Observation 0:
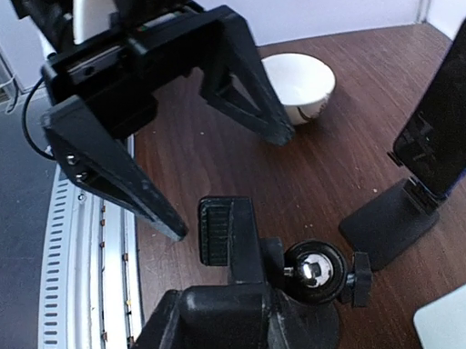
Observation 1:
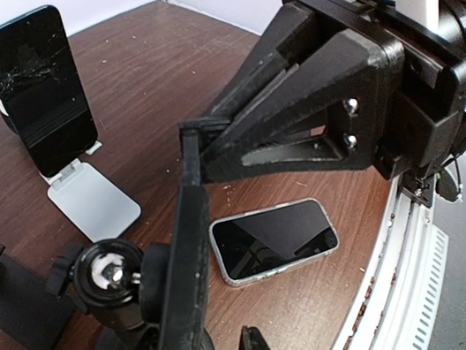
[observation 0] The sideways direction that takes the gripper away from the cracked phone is left.
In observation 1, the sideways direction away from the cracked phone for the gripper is right.
